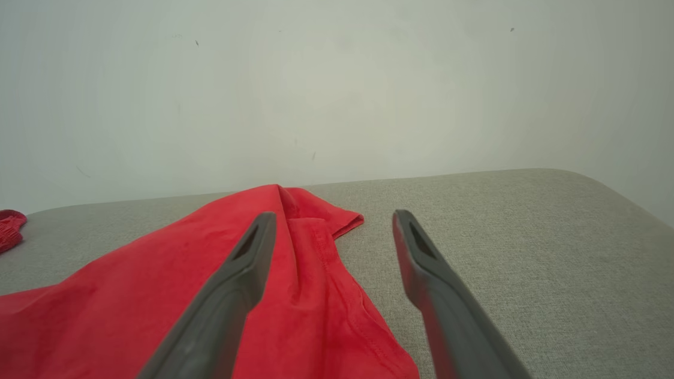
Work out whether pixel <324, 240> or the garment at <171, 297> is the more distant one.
pixel <324, 240>
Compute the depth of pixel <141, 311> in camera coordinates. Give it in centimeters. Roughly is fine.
approximately 22cm
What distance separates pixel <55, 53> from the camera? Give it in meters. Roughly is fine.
approximately 0.57m
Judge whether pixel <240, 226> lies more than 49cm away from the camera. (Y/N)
N
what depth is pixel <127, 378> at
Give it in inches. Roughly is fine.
approximately 8in
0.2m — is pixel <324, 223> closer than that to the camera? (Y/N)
N
